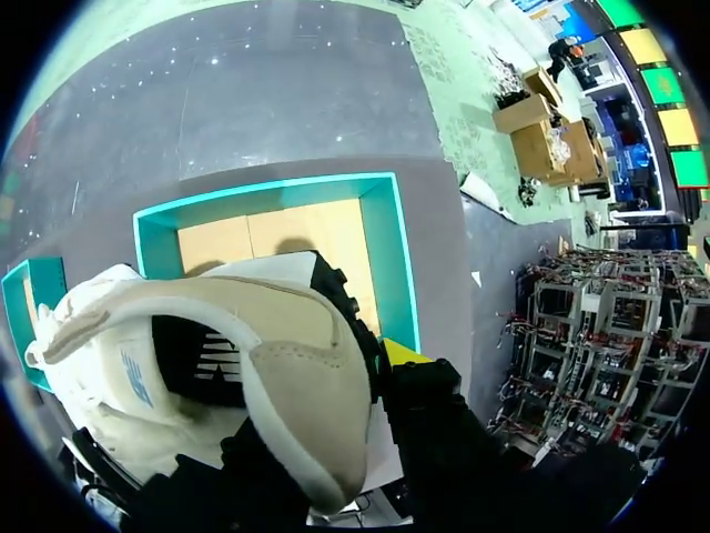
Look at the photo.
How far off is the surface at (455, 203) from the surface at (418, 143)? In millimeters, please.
1071mm
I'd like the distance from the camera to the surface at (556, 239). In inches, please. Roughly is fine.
86in
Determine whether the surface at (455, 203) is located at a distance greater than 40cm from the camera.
yes
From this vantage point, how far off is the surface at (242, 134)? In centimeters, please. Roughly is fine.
101cm
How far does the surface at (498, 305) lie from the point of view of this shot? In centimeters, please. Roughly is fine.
173cm
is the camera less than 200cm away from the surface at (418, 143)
yes
